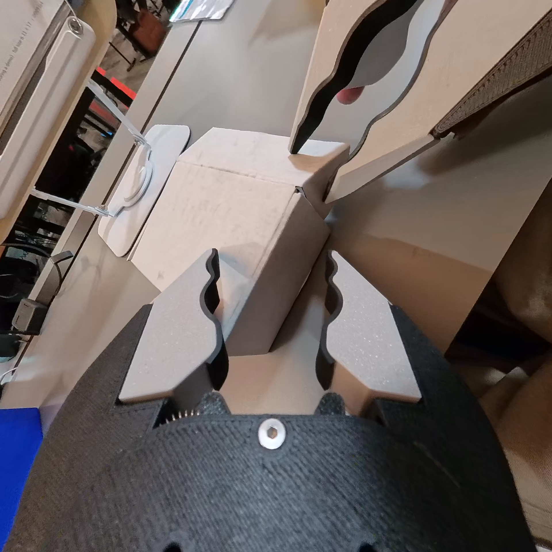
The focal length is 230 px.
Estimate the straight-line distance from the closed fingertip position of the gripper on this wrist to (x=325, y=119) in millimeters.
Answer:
145

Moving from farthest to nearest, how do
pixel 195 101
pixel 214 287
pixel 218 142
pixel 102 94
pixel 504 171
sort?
1. pixel 195 101
2. pixel 102 94
3. pixel 218 142
4. pixel 504 171
5. pixel 214 287

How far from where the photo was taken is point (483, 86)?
0.079 meters

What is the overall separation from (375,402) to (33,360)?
24.35 inches

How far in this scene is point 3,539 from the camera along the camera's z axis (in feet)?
0.727

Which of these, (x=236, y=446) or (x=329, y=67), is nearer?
(x=236, y=446)

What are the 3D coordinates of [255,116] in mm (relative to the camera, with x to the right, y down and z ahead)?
(-24, -185, 269)

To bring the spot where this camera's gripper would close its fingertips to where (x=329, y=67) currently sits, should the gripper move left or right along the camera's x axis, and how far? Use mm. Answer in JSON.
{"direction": "right", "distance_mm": 25}

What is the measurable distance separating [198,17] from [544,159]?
63.4 cm

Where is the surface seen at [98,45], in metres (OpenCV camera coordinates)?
(-0.186, -0.241, 0.242)

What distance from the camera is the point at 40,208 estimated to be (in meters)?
3.246

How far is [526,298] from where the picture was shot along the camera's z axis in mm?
184

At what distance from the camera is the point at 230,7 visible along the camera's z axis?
394mm

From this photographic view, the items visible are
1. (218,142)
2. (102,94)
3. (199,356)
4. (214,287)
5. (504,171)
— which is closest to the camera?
(199,356)

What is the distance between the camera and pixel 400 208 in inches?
5.96

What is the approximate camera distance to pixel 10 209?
0.244 m

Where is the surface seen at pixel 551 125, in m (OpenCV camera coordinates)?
(0.144, -0.078, 0.121)

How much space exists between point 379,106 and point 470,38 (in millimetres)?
119

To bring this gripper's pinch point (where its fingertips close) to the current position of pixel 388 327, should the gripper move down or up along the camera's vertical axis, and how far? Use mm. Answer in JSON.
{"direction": "down", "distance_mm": 33}

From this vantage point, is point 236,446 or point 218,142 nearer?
point 236,446

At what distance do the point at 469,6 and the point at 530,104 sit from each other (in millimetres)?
95

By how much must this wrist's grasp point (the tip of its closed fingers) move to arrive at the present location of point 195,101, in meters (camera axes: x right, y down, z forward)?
(-0.128, -0.261, 0.214)

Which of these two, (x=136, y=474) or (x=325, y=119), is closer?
(x=136, y=474)

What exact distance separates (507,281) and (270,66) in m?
0.339

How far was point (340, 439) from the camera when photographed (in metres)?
0.049

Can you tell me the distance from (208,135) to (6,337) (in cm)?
63.8

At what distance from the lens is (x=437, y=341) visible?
122 millimetres
